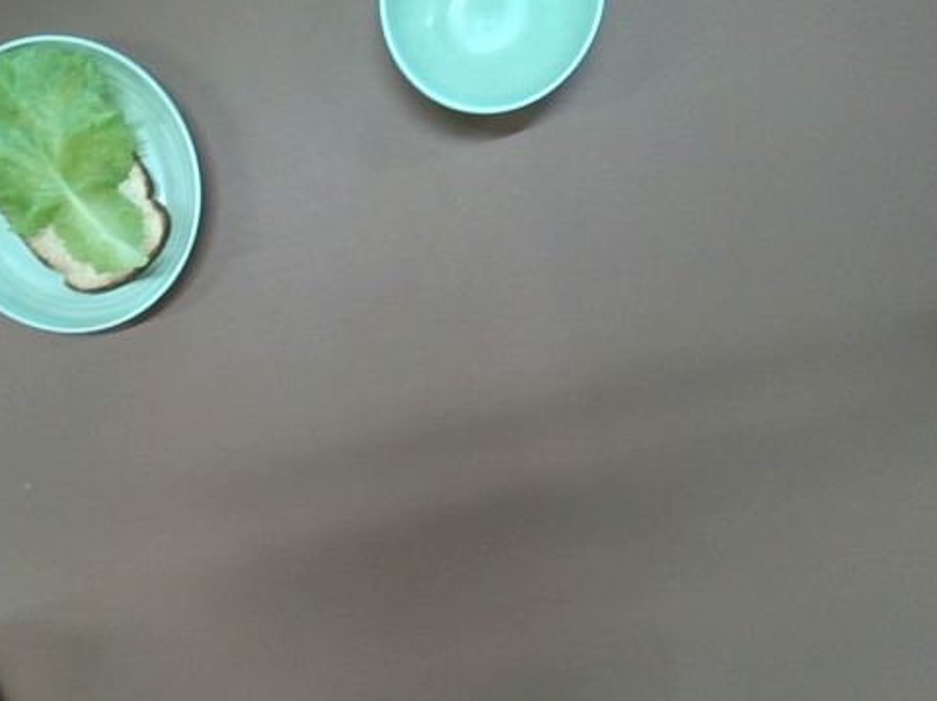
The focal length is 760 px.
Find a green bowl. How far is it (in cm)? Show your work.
Position in the image: (484, 41)
Opposite edges: (386, 41), (591, 41)
Apparent size = 591 - 386 = 205 px
Real size ~ 12.5 cm
Distance from the camera = focal length * real size / apparent size = 760 * 12.5 / 205 = 46.3 cm
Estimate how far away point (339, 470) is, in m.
0.583
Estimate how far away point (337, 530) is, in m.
0.594
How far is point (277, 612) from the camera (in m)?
0.614
